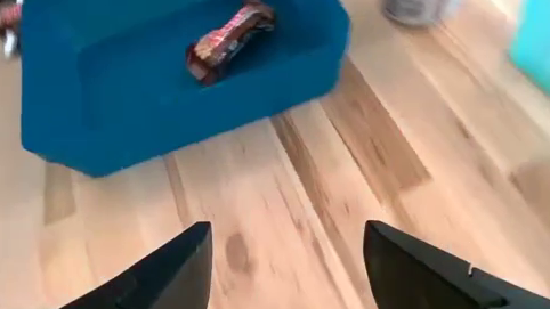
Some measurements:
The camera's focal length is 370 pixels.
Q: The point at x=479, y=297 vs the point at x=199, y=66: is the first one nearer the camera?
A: yes
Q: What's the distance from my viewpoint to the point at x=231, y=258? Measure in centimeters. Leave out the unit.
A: 26.8
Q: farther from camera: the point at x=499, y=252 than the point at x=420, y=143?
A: no
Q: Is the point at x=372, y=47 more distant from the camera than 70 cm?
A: no
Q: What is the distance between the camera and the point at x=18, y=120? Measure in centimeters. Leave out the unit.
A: 36.3
